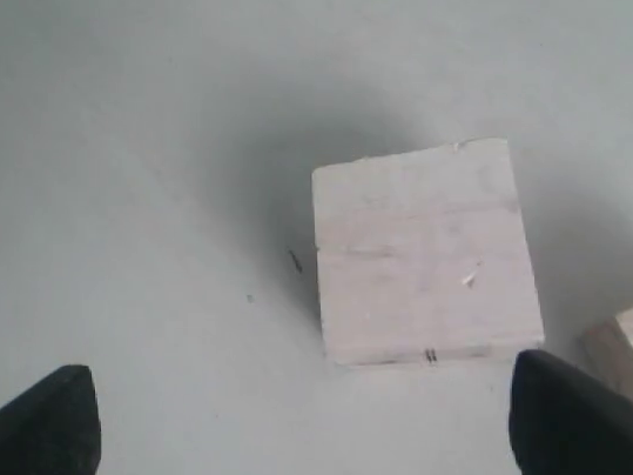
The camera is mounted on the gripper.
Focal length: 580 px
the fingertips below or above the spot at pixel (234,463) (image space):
above
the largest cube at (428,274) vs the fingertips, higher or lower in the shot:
higher
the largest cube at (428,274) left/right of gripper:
right
